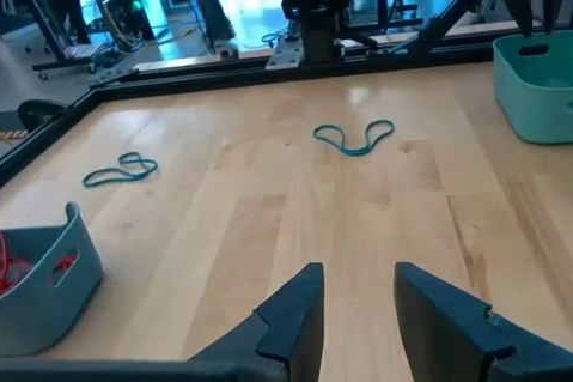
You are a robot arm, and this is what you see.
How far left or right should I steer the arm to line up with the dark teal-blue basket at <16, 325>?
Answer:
Laterally, the dark teal-blue basket at <16, 325> lies away from the gripper tips by 0.197 m to the left.
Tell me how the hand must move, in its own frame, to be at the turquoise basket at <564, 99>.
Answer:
The TCP reaches the turquoise basket at <564, 99> after a tool-frame translation of 0.195 m to the right, 0.039 m up and 0.249 m forward.
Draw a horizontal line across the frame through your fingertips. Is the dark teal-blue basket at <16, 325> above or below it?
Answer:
The dark teal-blue basket at <16, 325> appears below the fingertips in the frame.
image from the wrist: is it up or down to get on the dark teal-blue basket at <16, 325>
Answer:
In the wrist camera image, pointing straight at the dark teal-blue basket at <16, 325> requires the gripper to move down.
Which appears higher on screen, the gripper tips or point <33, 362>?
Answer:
In the image, the gripper tips appear higher than point <33, 362>.
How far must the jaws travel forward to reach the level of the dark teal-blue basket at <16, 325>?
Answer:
Ignoring sideways offset, the dark teal-blue basket at <16, 325> is ahead of the fingertips along the gripper's axis by 0.099 m.
